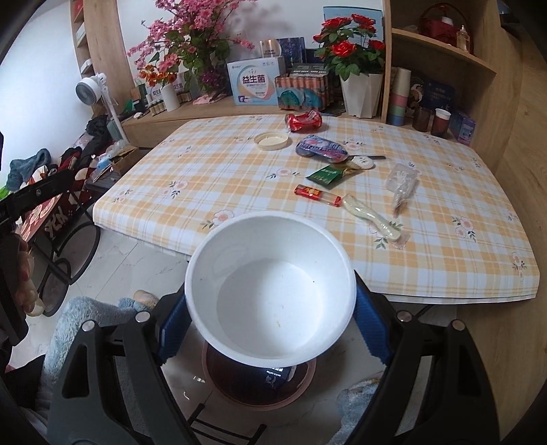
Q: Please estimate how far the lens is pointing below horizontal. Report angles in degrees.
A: 48
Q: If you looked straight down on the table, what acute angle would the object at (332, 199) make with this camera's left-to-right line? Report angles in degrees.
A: 28
